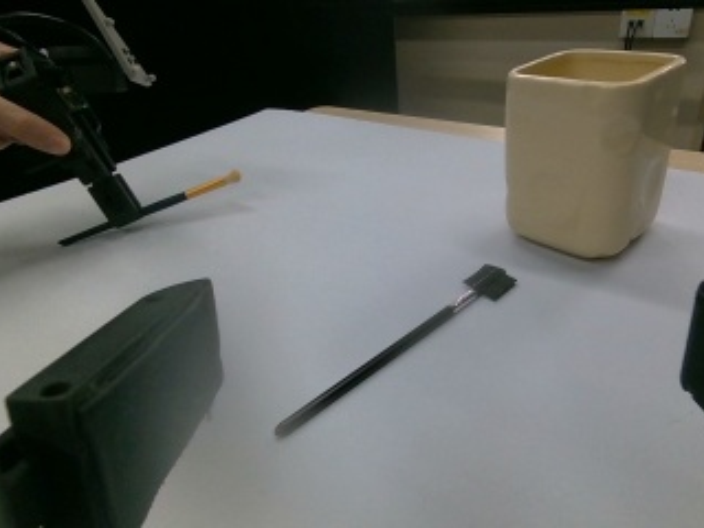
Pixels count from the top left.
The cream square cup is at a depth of 0.262 meters.
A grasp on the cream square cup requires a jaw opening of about 0.096 meters.
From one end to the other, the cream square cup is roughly 0.138 meters.
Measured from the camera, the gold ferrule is 0.433 meters away.
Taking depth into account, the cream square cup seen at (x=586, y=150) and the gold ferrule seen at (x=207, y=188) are 0.327 meters apart.
